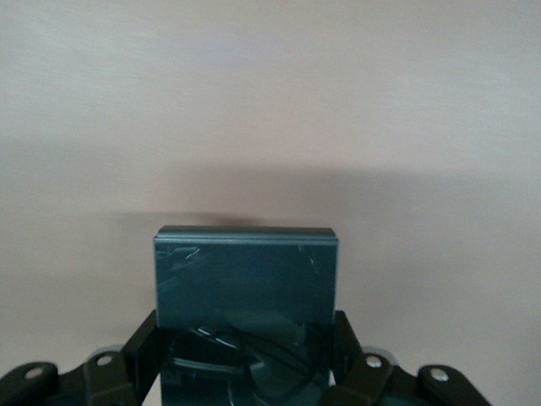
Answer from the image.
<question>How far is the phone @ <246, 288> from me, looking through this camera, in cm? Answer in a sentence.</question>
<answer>Measured from the camera, the phone @ <246, 288> is 13.2 cm away.</answer>
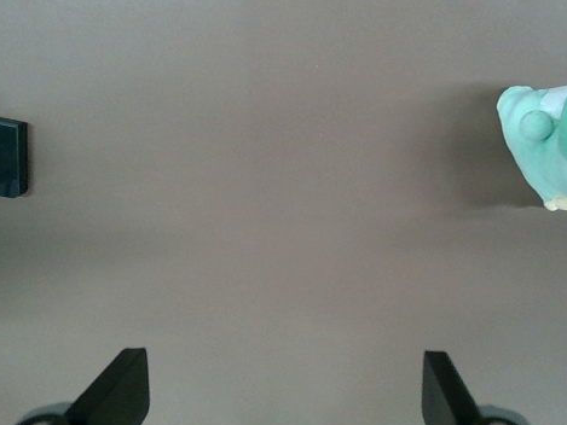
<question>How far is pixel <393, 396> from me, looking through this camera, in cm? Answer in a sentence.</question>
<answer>Measured from the camera, pixel <393, 396> is 59.1 cm away.</answer>
